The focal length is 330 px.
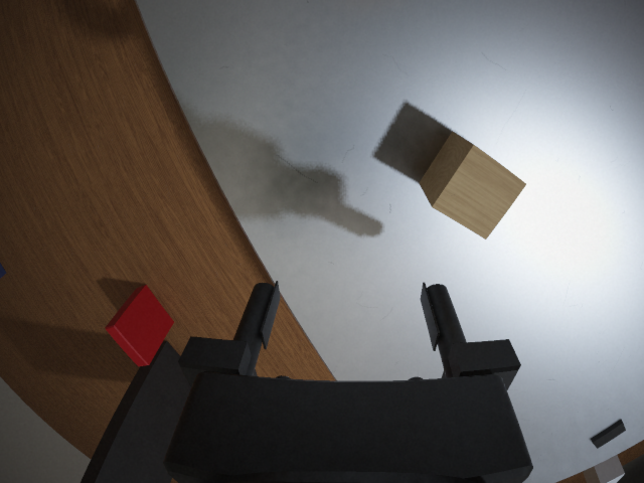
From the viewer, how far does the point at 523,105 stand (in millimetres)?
118

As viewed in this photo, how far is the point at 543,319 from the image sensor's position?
0.17 metres

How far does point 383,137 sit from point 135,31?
90.7 cm

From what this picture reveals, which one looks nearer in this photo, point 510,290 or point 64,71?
point 510,290

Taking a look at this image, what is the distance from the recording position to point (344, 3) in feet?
0.35

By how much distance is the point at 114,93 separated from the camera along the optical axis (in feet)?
2.42

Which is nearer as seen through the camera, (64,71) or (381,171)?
(381,171)

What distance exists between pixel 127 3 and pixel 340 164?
3.095ft

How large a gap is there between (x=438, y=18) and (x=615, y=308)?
0.23 meters

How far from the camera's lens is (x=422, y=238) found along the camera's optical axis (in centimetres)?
15.6

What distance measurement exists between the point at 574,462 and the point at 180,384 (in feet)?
4.29

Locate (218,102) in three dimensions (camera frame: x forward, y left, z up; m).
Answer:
(0.133, 0.047, 0.062)

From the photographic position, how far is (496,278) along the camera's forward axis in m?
0.16

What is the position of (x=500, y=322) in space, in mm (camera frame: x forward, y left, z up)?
(178, -111, -51)

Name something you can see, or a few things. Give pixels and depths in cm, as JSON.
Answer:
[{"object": "block", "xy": [470, 186], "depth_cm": 11.2}, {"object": "tile", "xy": [608, 434], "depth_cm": 25.5}]

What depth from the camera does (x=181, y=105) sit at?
13.5 cm

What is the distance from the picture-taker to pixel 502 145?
12.9cm

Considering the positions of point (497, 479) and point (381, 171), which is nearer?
point (497, 479)
